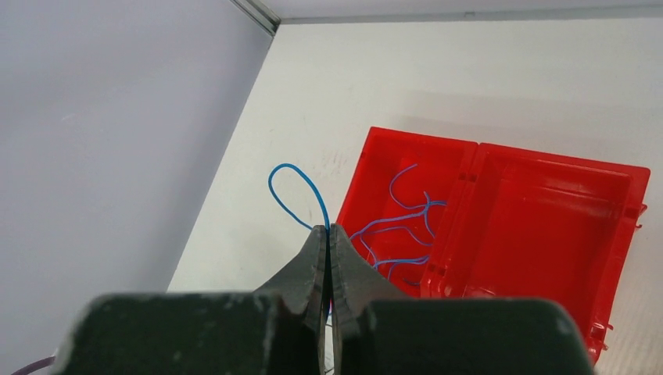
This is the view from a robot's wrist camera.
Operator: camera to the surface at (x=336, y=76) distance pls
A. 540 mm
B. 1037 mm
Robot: A.
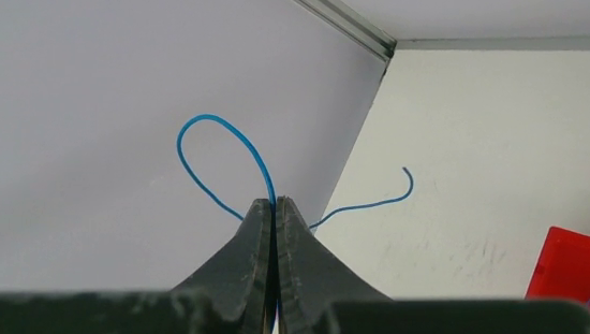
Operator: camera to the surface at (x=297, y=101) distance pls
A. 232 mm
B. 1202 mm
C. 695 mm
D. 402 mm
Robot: C.
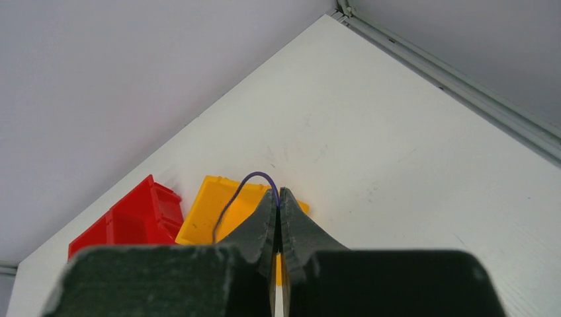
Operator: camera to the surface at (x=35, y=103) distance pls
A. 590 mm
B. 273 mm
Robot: A.
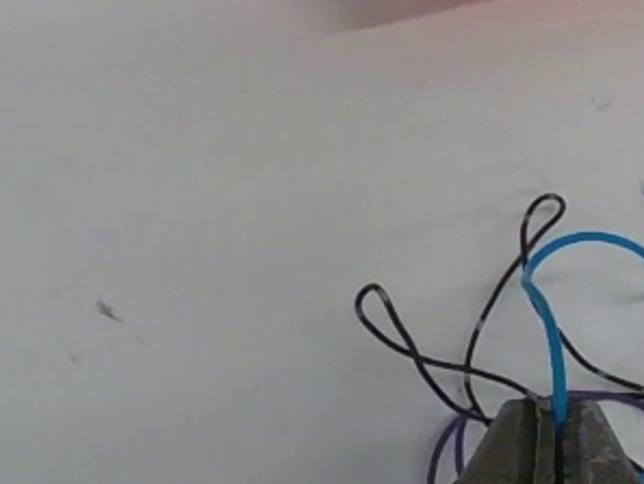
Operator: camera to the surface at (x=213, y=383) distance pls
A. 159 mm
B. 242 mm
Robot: B.
